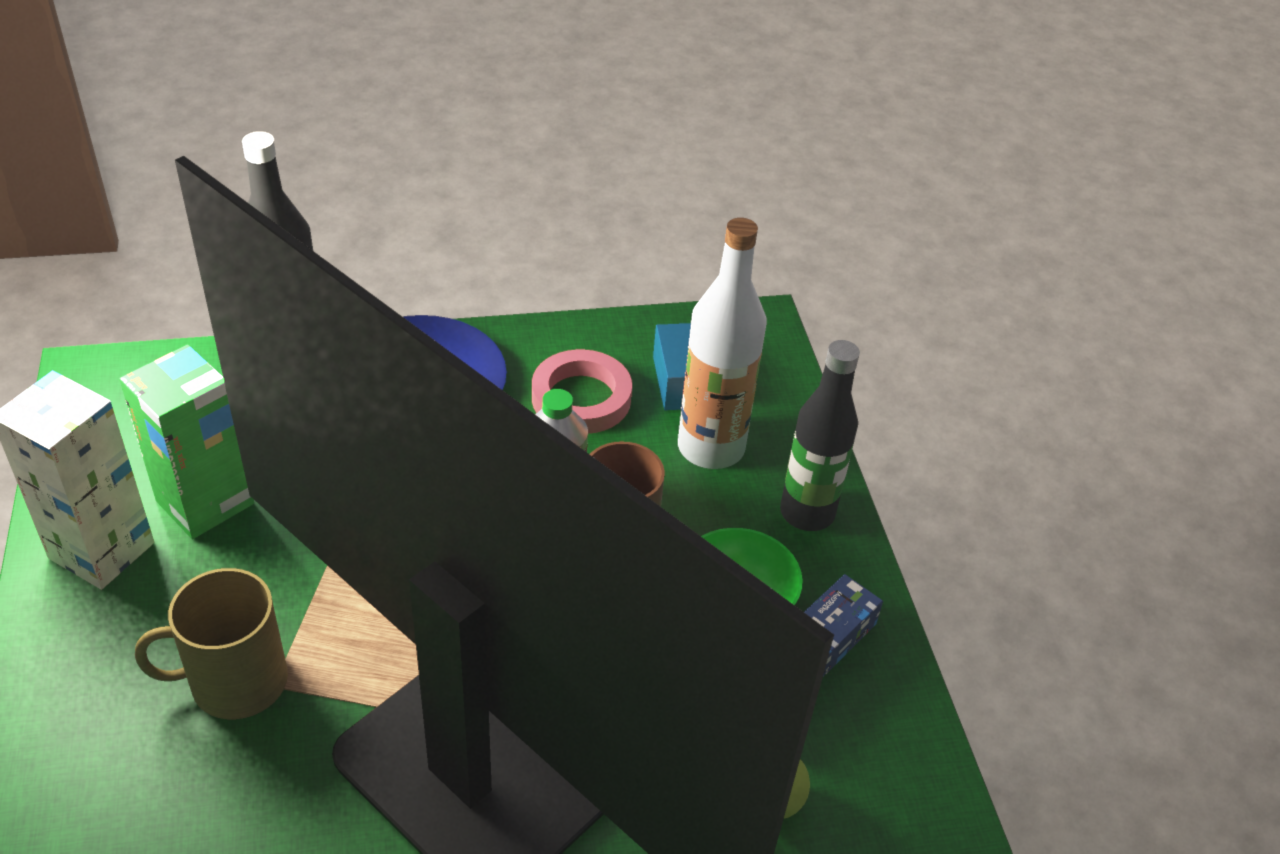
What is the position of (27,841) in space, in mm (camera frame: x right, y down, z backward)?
(-515, 348, -1126)

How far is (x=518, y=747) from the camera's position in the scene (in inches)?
47.36

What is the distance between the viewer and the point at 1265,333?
118.07 inches

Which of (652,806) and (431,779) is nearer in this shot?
(652,806)

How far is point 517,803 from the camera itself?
116.4 centimetres

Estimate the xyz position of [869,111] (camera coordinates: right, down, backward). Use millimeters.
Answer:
(607, -835, -3548)

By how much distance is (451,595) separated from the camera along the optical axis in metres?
0.98

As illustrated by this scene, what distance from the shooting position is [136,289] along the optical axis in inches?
113.27

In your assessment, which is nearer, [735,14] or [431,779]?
[431,779]

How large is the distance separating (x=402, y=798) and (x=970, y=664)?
139.9cm

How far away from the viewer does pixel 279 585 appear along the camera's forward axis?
1.33 meters

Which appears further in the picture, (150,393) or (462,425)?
(150,393)

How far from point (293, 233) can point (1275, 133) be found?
10.064 feet

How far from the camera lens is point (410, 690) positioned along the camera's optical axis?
1.24 meters

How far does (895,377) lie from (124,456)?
6.147 feet

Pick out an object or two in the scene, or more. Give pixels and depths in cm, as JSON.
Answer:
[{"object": "bottle", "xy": [822, 444], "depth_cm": 132.5}, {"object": "mug", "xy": [219, 621], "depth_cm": 124.3}]

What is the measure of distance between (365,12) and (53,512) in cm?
280.0

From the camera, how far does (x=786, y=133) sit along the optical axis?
3450 mm
